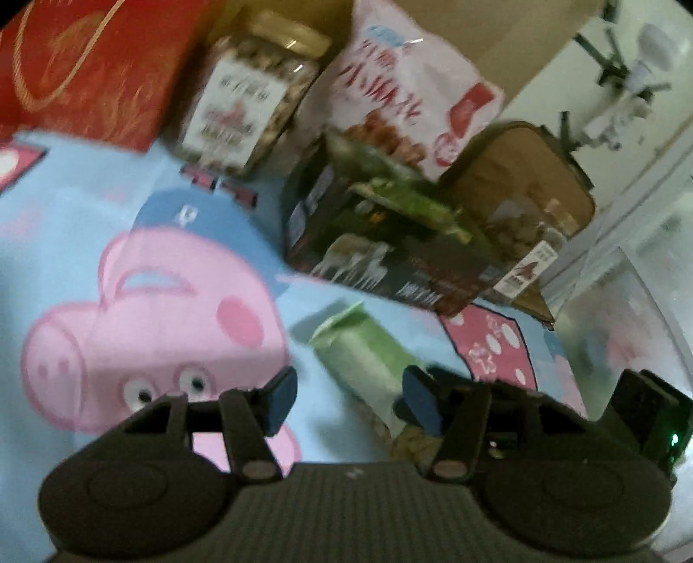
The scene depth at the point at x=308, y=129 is 29.7 centimeters.
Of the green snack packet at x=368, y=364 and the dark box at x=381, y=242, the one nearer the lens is the green snack packet.
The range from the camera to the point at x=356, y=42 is 24.3 centimeters.
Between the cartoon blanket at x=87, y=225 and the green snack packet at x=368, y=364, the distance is 20.4 centimeters.
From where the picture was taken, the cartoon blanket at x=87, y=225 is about 14.9 centimeters away.
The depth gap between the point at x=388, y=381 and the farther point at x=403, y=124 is 10.7 centimeters.
